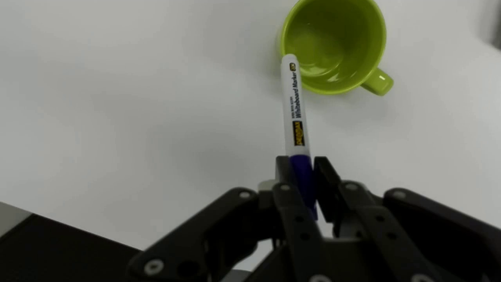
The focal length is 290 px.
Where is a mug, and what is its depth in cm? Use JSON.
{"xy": [333, 33], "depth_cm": 29.6}
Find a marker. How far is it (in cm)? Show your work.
Location: (294, 114)
Opposite edges: (285, 138), (307, 136)
Apparent size = √((307 − 285)² + (138 − 136)²) = 22 px
True size ≈ 1.3 cm
Depth = focal length × true size ÷ apparent size = 290 × 1.3 ÷ 22 = 17.1 cm
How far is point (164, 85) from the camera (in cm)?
34.2
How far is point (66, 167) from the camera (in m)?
0.38
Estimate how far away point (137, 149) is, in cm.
36.7
